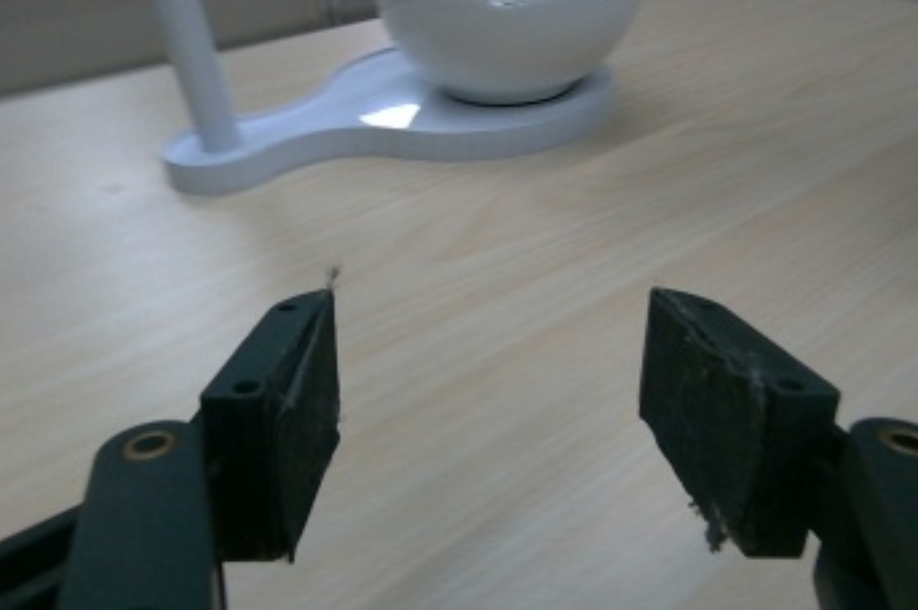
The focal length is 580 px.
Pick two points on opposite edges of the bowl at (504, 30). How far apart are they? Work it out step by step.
True size ≈ 11.1 cm
Edges: (392, 36), (622, 36)
Size in pixels = 622 - 392 = 230 px
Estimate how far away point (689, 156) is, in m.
0.276
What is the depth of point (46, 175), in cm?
29.8
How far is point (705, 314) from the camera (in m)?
0.091
